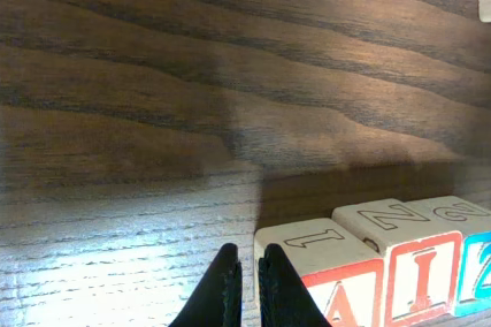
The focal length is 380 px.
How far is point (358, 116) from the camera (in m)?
0.131
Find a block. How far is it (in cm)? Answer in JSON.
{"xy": [409, 237], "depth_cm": 11.1}
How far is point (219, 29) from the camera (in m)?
0.108
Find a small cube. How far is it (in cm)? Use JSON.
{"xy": [338, 265], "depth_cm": 10.2}
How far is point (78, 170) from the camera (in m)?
0.101
